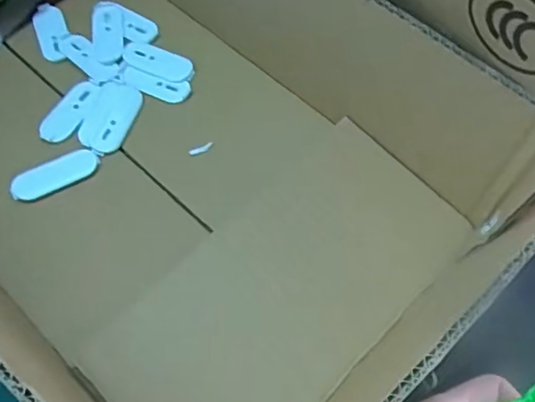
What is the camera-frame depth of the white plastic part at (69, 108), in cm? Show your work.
Edge pixels: (94, 83), (46, 141)
Physical size parallel to the image plane ≈ 4.6 cm
Size in pixels = sqrt((94 - 46)^2 + (141 - 83)^2) = 75 px
Focal length ≈ 560 px
Depth = focal length * physical size / size in pixels = 560 * 4.6 / 75 = 34.3 cm
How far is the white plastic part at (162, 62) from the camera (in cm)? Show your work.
Edge pixels: (124, 48), (192, 74)
Physical size parallel to the image plane ≈ 4.7 cm
Size in pixels = sqrt((192 - 124)^2 + (74 - 48)^2) = 73 px
Depth = focal length * physical size / size in pixels = 560 * 4.7 / 73 = 36.1 cm
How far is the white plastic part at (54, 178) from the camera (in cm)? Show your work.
Edge pixels: (10, 194), (98, 156)
Physical size parallel to the image plane ≈ 5.4 cm
Size in pixels = sqrt((98 - 10)^2 + (194 - 156)^2) = 96 px
Depth = focal length * physical size / size in pixels = 560 * 5.4 / 96 = 31.5 cm
